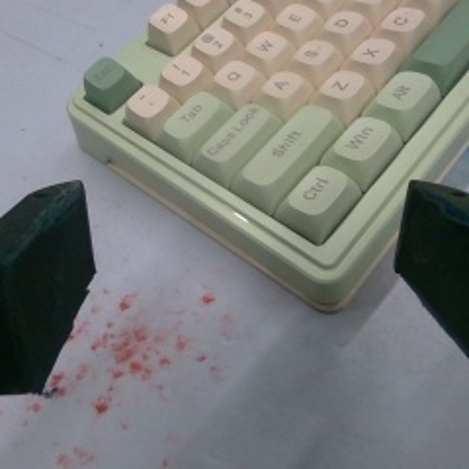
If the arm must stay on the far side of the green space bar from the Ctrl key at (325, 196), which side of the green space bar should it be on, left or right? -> Right.
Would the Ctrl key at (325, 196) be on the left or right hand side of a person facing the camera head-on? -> Left.
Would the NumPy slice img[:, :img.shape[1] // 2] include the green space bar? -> No.
